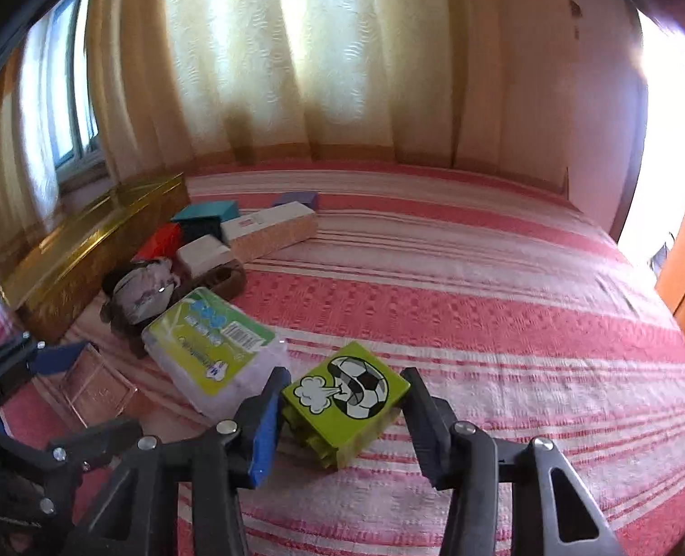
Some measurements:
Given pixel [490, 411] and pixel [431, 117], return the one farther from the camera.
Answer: Pixel [431, 117] is the more distant one.
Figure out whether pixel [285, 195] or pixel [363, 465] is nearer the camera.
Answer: The closer one is pixel [363, 465].
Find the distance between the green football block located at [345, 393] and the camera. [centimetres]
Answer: That's 9.3 centimeters.
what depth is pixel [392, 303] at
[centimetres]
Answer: It's roughly 17.6 centimeters from the lens.
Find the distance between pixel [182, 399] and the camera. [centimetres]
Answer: Estimated at 11.8 centimeters.
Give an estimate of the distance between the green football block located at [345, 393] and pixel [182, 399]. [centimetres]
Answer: About 9.2 centimeters, straight-line.
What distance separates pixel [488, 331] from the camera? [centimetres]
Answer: I'd estimate 15.3 centimeters.
